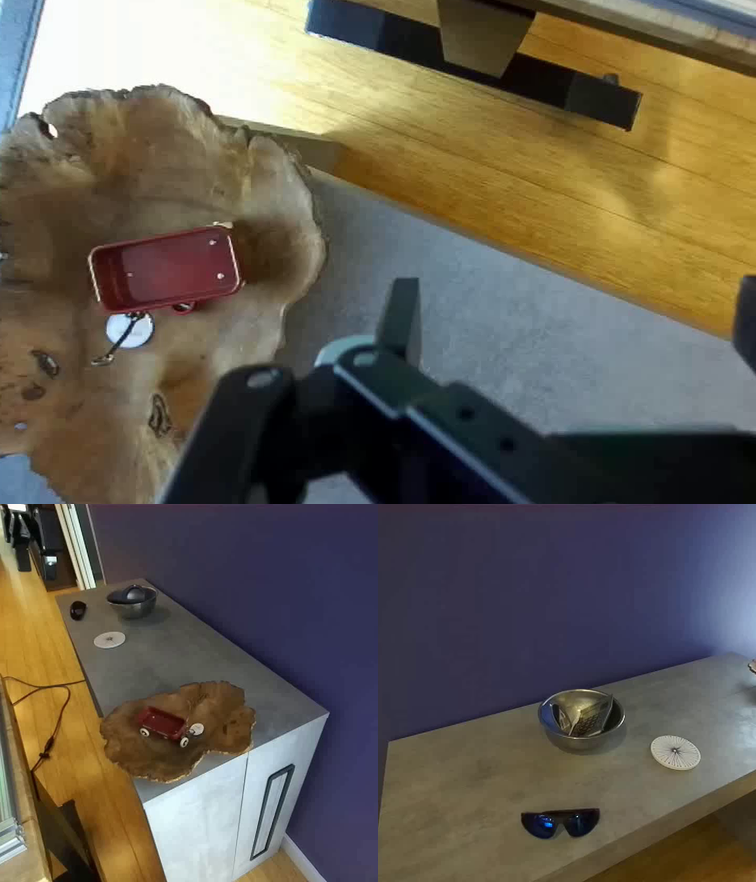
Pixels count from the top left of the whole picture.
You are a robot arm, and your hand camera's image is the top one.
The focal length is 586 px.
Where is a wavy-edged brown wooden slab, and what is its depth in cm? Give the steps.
Location: (222, 336)
Opposite edges: (23, 455), (213, 112)
Size in the image = sqrt((213 - 23)**2 + (455 - 112)**2) = 392 px
Physical size ~ 25.6 cm
Depth = focal length * physical size / size in the image = 586 * 25.6 / 392 = 38.3 cm
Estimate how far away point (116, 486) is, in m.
0.396
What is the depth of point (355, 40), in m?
1.093
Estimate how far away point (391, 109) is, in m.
1.171
